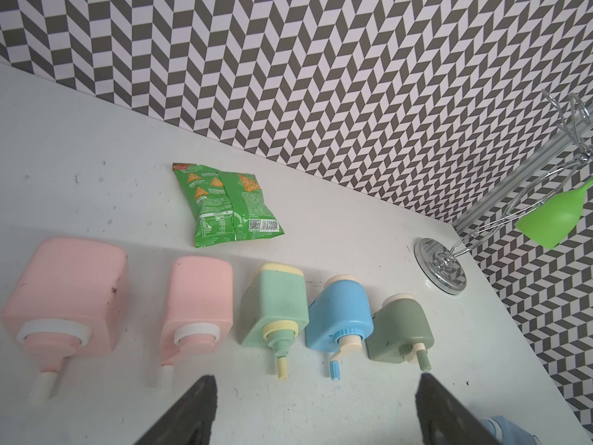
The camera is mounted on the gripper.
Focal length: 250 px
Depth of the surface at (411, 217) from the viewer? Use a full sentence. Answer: The camera sees the surface at (411, 217) at a depth of 74.4 cm.
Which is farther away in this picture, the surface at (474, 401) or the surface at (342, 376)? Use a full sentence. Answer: Depth comparison of the surface at (474, 401) and the surface at (342, 376): the farther is the surface at (474, 401).
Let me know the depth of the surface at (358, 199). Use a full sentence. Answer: The surface at (358, 199) has a depth from the camera of 66.6 cm.
